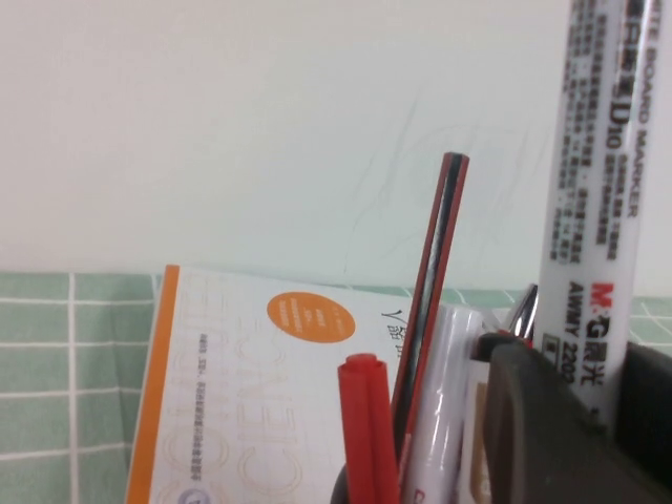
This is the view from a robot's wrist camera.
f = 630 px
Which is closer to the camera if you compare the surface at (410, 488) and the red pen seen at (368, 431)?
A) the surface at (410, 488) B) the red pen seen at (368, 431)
B) the red pen seen at (368, 431)
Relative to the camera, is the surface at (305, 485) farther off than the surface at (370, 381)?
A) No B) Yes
B) Yes
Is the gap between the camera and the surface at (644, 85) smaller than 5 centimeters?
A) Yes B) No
B) No
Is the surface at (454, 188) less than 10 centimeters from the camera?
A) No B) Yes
A) No
